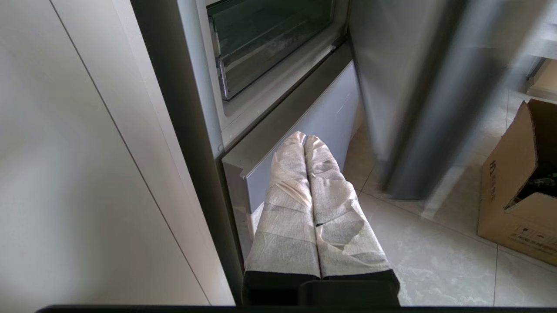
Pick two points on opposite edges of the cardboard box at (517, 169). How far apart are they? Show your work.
Physical size: about 61.1 cm
Endpoints: (517, 113), (517, 250)
Apparent size = 250 - 113 = 137 px
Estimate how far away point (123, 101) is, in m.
0.304
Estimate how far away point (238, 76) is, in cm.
47.9
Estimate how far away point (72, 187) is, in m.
0.290
